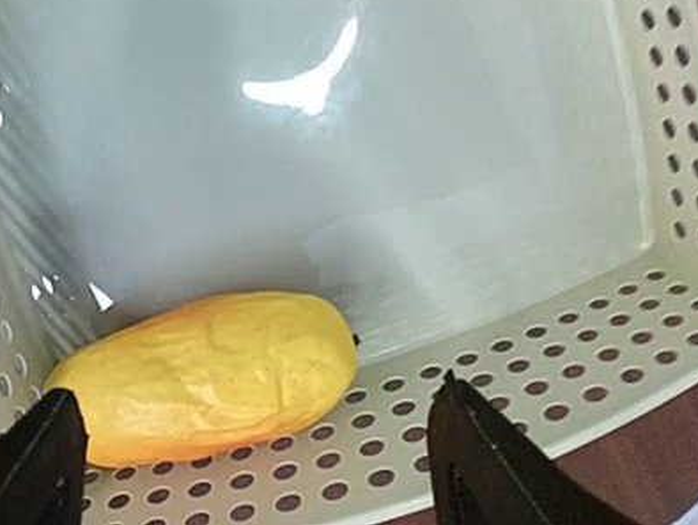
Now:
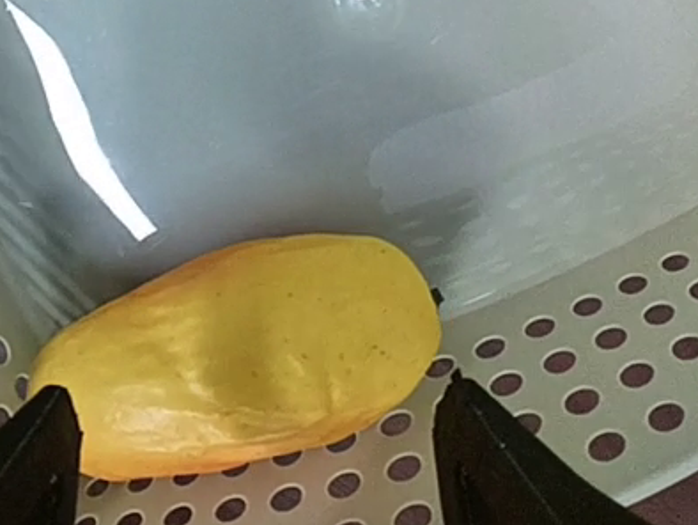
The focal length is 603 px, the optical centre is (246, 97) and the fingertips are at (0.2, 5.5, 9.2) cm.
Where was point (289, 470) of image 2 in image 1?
[243, 463]
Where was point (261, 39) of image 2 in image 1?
[242, 146]
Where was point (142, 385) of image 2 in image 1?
[150, 386]
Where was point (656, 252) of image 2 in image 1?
[522, 325]
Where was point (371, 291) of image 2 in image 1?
[311, 330]
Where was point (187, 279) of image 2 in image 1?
[184, 315]
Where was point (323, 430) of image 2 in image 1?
[274, 422]
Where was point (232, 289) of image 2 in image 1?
[217, 324]
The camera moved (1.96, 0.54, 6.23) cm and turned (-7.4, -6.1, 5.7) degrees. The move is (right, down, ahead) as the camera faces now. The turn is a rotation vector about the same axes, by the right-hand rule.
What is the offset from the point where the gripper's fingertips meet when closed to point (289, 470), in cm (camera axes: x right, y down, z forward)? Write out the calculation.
Same point in image 1: (243, 463)
Lens distortion: too large to triangulate
Estimated depth ≈ 13.2 cm
Right of the camera ≈ 1.1 cm
Down from the camera ≈ 9.4 cm
Offset = (right, down, depth) − fingertips = (1.1, 9.4, 13.2) − (0.2, 5.5, 9.2) = (0.9, 3.9, 4.0) cm
Between the fingers? no
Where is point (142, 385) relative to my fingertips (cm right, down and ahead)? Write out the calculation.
Same point in image 1: (150, 386)
Lens distortion: large, but it has little effect on this depth
Corrected for the turn = (150, 386) rotated by (7.4, 6.1, -5.7) degrees = (242, 298)
Parallax in x = 242 − 142 = 100 px
Pixels from centre = 242 − 246 = -4 px
Depth = (focal length × move right − pixels from centre × move ahead) / parallax = (603 × 1.96 − (-4) × 6.23) / 100 = (1181.88 − (-24.92)) / 100 = 1206.8 / 100 = 12.1 cm
Right of the camera ≈ -2.3 cm
Down from the camera ≈ 6.4 cm
Offset = (right, down, depth) − fingertips = (-2.3, 6.4, 12.1) − (0.2, 5.5, 9.2) = (-2.5, 0.9, 2.9) cm
Between the fingers? no
